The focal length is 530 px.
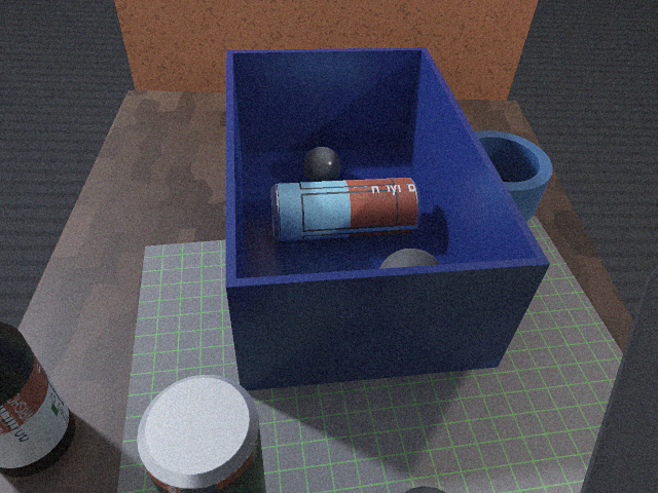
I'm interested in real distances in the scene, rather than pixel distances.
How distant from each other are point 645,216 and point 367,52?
1.51m

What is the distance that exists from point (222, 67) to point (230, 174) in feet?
1.33

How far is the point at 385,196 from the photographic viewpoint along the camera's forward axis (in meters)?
0.47

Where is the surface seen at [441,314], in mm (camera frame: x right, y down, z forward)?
(75, 46, 356)

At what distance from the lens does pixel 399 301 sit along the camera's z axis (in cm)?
33.9

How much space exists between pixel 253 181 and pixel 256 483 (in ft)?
1.17

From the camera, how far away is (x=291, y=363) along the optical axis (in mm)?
374

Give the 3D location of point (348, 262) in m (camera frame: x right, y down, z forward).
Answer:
(0.017, 0.015, 0.485)

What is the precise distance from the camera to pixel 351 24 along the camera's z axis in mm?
691

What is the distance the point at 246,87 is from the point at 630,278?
4.456 ft

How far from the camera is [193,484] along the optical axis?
0.22 meters

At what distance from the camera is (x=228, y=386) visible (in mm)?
247

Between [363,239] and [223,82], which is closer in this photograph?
[363,239]

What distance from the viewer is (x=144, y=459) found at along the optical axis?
225mm

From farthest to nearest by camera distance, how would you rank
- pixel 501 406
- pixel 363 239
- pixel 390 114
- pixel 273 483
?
pixel 390 114 > pixel 363 239 > pixel 501 406 > pixel 273 483

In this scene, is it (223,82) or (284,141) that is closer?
(284,141)

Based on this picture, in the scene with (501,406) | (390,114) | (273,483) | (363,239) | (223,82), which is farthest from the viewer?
(223,82)

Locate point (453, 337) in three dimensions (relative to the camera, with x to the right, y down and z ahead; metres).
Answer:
(0.089, 0.065, 0.378)

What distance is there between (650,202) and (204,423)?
187.7cm

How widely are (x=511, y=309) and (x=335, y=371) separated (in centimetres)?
13.2

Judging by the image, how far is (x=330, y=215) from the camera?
0.47 meters

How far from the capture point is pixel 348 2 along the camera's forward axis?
67.1 centimetres

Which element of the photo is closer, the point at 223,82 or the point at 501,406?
the point at 501,406
